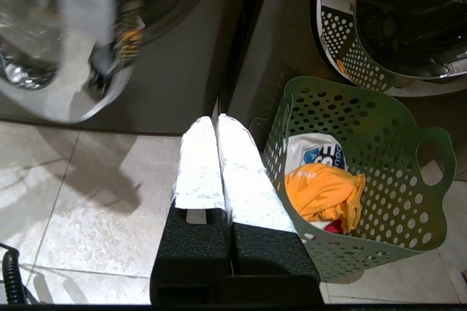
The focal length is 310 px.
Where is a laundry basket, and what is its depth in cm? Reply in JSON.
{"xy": [350, 112], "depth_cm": 75.4}
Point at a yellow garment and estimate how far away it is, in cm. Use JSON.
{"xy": [324, 188], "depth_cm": 71.2}
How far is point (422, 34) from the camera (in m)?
0.626
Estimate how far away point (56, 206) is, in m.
0.764
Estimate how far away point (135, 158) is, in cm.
88.0
